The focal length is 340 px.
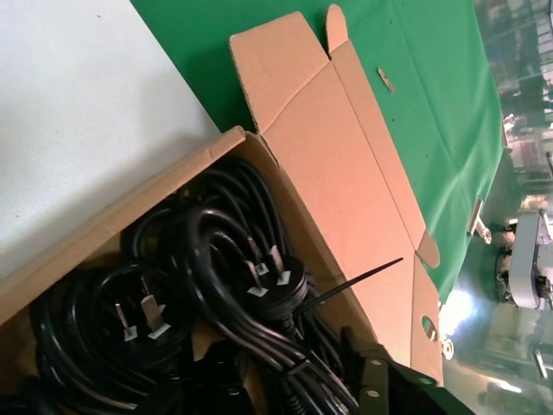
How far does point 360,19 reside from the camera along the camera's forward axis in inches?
13.55

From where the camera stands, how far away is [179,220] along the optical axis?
0.169 m

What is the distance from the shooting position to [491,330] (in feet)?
9.459

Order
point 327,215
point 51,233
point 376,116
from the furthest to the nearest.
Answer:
point 376,116, point 327,215, point 51,233

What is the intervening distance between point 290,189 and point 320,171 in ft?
0.171

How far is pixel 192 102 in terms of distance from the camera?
0.209 metres

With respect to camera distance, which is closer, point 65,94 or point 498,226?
point 65,94

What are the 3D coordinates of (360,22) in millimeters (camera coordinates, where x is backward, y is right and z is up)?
(-344, 84, 192)

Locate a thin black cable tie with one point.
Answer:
[354, 280]

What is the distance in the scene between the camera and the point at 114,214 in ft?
0.421

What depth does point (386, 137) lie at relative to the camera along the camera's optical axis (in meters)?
0.363

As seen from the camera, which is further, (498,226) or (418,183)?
(498,226)

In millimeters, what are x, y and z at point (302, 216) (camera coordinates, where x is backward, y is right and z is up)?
(-195, 14, -4)

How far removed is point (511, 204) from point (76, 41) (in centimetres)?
408.5

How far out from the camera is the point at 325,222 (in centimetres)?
21.3

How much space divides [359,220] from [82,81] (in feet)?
0.690

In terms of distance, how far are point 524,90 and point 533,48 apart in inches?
23.62

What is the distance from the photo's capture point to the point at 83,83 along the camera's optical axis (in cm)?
16.8
